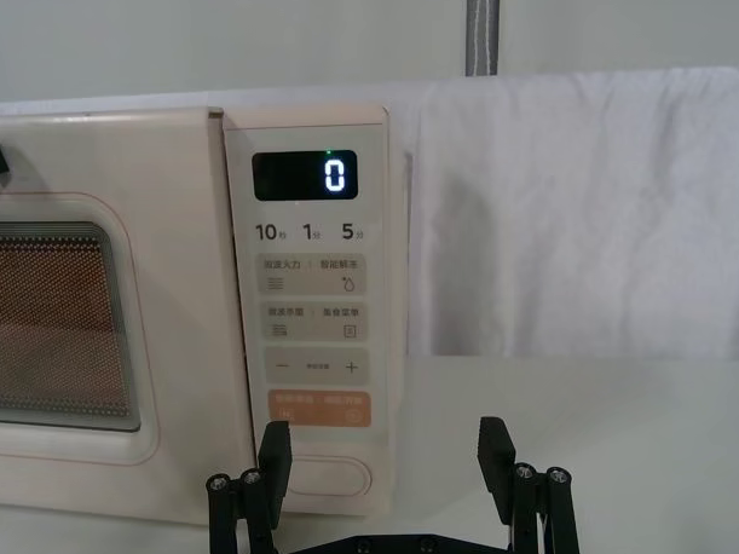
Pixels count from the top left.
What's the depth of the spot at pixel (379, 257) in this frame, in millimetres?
244 mm.

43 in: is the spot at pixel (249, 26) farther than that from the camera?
No.

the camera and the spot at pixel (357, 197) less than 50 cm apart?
Yes.

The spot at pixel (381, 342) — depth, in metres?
0.257 m.

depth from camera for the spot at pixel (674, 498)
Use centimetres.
32.1 cm.

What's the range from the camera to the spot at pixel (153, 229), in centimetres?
24.9 cm.

